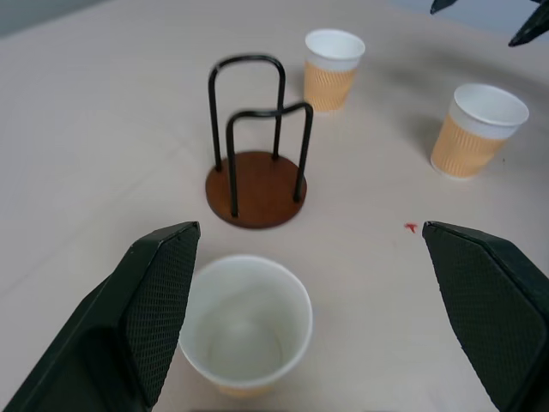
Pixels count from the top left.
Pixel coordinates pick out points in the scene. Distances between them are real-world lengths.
Give me the direct distance from pixel (165, 172) to pixel (341, 123).
Answer: about 23.2 centimeters
Say whether pixel (261, 292) is located less than 41 centimeters from the camera that shot this. Write 1 for yes and 0 for no.
Answer: 1
Measure pixel (261, 292) to pixel (3, 243), straight line.
Answer: about 26.0 centimeters
Do you think pixel (165, 172) or pixel (184, 268) is closer to the camera?
Answer: pixel (184, 268)
Depth-wise, which is further back, pixel (341, 123) or pixel (5, 316)?
Answer: pixel (341, 123)
How far apart, point to point, are pixel (5, 316) and pixel (184, 268)?
Answer: about 27.1 centimeters
